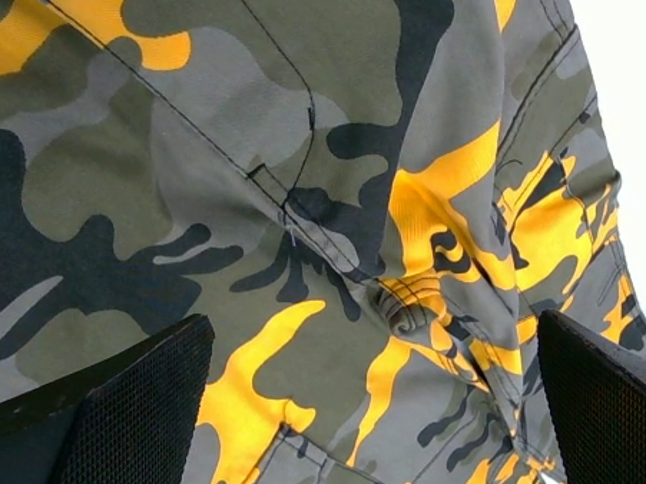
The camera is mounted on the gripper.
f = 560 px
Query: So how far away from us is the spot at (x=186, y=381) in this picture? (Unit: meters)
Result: 0.133m.
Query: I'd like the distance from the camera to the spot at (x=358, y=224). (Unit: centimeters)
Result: 26.5cm.
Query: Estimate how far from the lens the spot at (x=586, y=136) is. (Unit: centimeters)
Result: 37.0cm.
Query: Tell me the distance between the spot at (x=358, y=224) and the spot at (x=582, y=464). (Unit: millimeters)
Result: 168mm.
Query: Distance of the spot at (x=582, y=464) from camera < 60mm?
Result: No.
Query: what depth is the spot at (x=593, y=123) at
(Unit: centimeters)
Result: 36.8cm.
